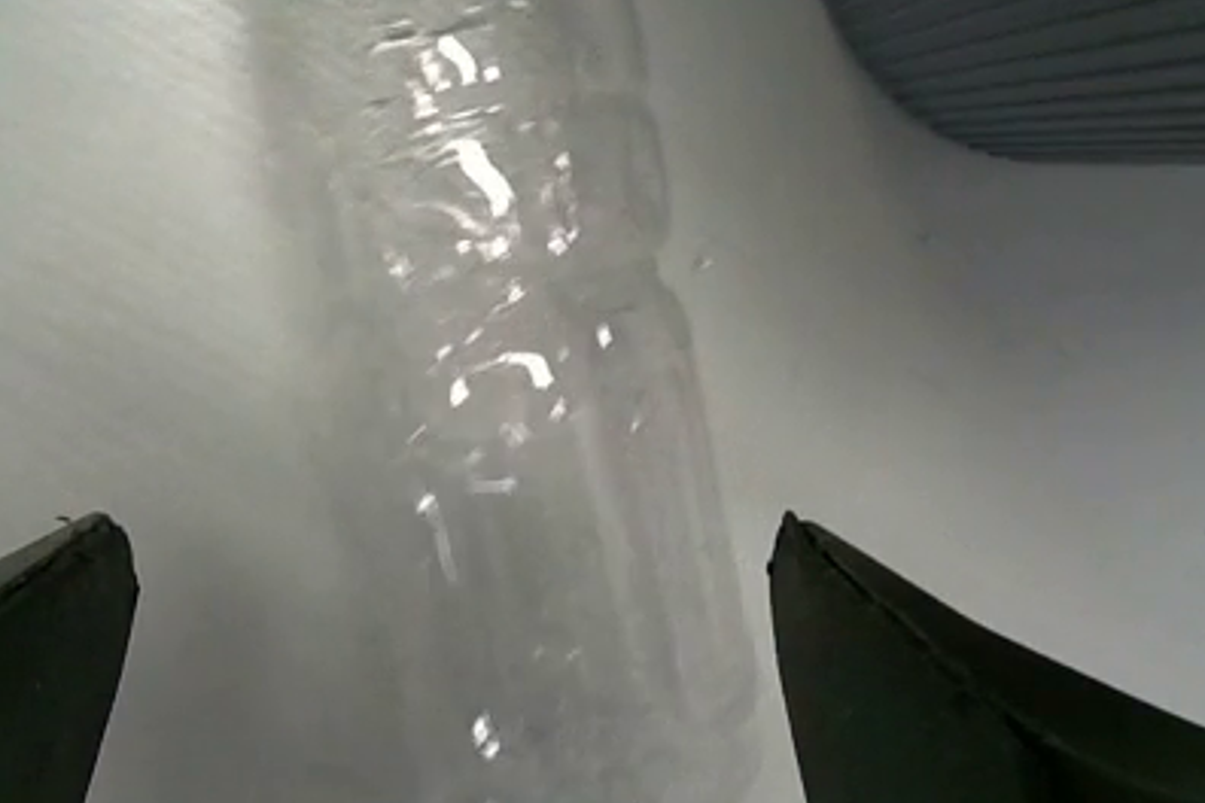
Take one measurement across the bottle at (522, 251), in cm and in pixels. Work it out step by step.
Physical size ≈ 6.9 cm
Edge pixels: (326, 290), (666, 223)
Size in pixels = √((666 − 326)² + (290 − 223)²) = 347 px
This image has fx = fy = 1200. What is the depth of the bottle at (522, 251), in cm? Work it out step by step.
Depth = focal length × physical size ÷ size in pixels = 1200 × 6.9 ÷ 347 = 23.9 cm
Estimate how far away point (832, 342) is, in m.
0.246
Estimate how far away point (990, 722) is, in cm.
8.6
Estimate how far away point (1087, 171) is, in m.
0.248
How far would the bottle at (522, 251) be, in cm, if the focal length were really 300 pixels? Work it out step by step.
Depth = focal length × physical size ÷ size in pixels = 300 × 6.9 ÷ 347 = 6.0 cm
